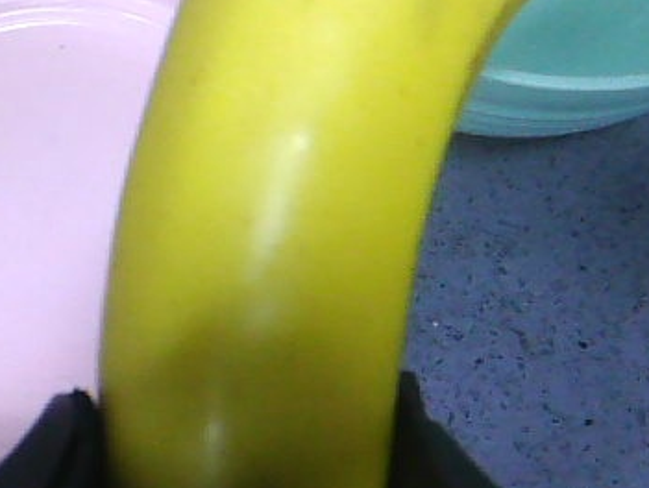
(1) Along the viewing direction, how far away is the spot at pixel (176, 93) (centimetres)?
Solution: About 10.9 centimeters
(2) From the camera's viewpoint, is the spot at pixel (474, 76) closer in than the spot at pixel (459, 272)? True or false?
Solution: True
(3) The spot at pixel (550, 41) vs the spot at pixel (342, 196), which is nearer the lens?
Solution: The spot at pixel (342, 196)
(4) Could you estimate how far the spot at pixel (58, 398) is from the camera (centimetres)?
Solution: About 11.3 centimeters
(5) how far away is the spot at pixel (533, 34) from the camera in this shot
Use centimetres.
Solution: About 34.3 centimeters
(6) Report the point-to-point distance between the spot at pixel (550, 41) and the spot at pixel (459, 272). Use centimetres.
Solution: About 9.2 centimeters
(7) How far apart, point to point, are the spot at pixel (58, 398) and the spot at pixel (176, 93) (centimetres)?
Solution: About 4.1 centimeters
